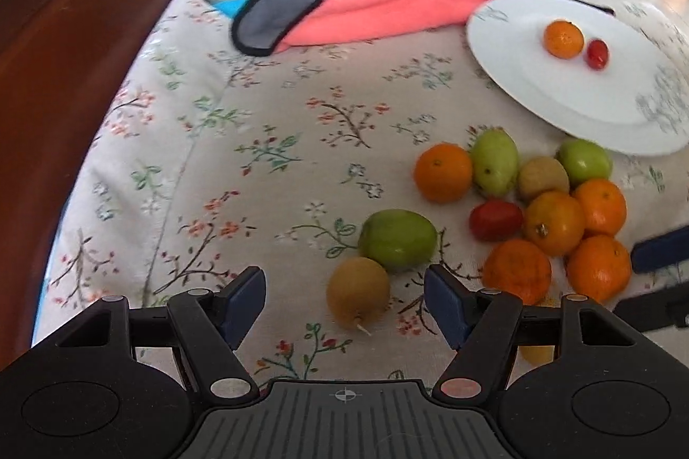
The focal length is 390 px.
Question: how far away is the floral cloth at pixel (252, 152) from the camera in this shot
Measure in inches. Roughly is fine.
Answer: 9 inches

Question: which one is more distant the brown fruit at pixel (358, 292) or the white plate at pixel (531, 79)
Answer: The white plate

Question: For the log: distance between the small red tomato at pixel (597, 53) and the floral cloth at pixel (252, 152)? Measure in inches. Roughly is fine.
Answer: 11 inches

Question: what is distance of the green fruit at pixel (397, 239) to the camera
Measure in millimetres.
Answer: 164 millimetres

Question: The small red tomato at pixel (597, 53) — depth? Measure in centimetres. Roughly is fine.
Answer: 25 centimetres

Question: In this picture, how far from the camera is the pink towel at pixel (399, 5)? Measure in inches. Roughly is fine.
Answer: 12 inches

